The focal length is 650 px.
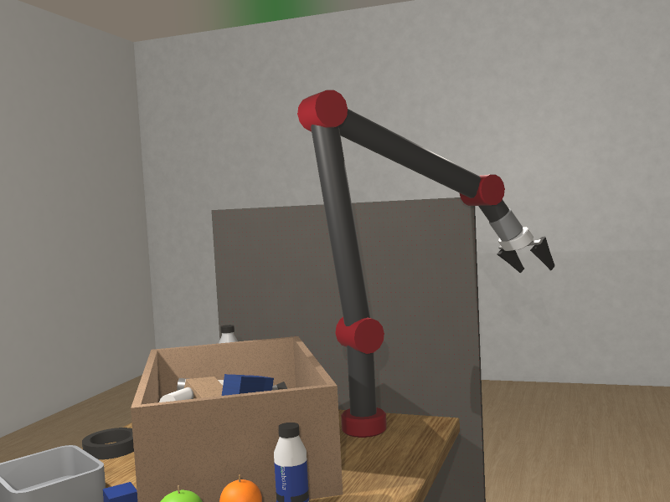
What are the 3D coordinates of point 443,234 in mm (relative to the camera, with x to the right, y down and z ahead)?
(253, -38, 1521)

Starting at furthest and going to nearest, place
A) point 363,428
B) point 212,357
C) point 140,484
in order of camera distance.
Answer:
point 212,357, point 363,428, point 140,484

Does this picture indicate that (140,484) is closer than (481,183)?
Yes

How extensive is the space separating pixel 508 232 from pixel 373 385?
463mm

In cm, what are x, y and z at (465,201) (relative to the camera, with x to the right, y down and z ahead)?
(28.9, -11.0, 144.7)

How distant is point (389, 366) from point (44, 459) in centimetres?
79.9

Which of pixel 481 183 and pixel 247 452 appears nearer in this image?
pixel 247 452

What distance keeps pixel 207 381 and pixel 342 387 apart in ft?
1.892

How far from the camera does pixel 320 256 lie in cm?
163.6

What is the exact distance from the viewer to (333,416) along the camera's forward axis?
988mm

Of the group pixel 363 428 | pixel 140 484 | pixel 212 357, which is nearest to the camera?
pixel 140 484

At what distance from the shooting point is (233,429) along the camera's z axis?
3.145 ft

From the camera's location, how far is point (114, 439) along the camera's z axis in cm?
128.1

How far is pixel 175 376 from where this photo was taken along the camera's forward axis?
1.319m

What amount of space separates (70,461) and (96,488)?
5.51 inches

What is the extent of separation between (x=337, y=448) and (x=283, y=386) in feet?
0.639

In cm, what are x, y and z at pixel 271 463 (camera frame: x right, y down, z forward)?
(-9.4, 31.8, 97.3)

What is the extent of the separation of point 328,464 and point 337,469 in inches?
0.66

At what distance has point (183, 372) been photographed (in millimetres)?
1321

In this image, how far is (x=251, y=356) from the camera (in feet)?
4.421

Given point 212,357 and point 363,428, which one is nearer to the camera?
point 363,428

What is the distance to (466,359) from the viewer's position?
152.7cm

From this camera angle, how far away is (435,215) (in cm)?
152.4
